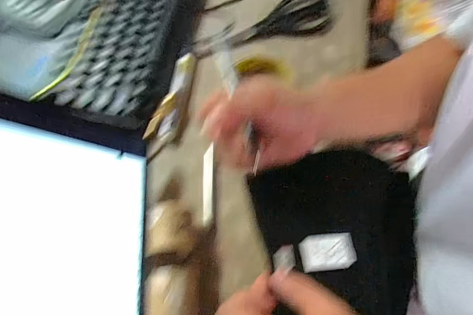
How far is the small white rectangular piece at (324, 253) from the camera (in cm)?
24.3
